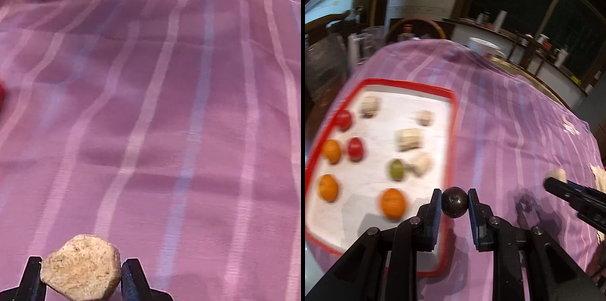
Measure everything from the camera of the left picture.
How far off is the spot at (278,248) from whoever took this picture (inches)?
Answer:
About 6.7 inches
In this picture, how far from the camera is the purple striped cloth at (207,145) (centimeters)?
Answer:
About 21.8 centimeters
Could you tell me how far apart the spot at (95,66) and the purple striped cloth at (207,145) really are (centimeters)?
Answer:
About 14.7 centimeters
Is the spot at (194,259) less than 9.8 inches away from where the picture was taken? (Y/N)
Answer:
Y
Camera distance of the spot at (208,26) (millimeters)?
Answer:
About 316 millimeters
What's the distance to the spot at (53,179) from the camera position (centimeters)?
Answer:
About 21.1 centimeters
